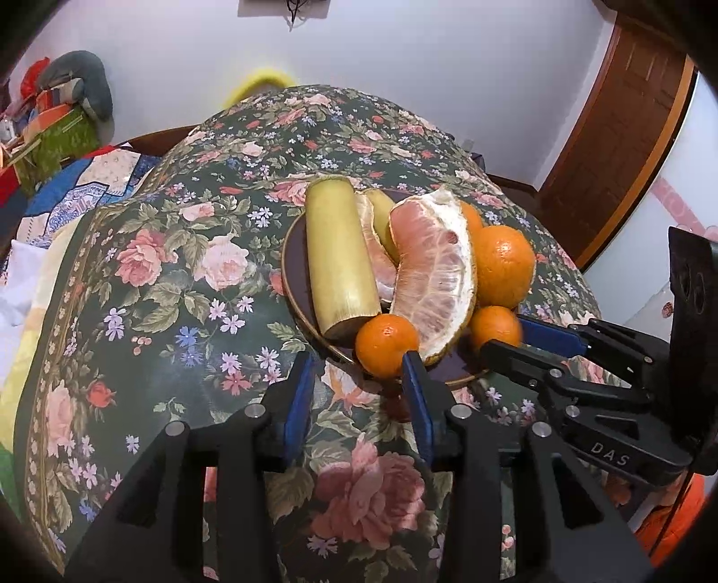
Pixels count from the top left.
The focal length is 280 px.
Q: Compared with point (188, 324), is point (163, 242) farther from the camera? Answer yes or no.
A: yes
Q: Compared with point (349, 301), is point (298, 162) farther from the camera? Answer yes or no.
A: yes
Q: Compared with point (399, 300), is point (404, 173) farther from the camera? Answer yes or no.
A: yes
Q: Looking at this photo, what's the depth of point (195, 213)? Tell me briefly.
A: It's about 20.3 cm away.
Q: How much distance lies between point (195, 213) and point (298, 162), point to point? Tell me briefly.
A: Around 19.9 cm.
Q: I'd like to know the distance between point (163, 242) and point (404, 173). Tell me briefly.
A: About 29.8 cm.
